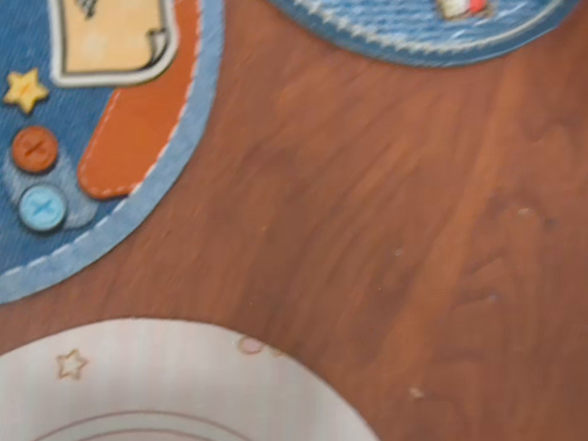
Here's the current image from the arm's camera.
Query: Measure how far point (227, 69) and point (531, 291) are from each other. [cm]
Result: About 12.8 cm
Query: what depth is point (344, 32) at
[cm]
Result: About 16.0 cm
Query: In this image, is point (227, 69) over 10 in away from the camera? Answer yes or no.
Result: No
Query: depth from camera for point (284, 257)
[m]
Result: About 0.135 m
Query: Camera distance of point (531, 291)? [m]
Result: About 0.162 m
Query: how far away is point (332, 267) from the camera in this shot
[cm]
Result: About 14.0 cm
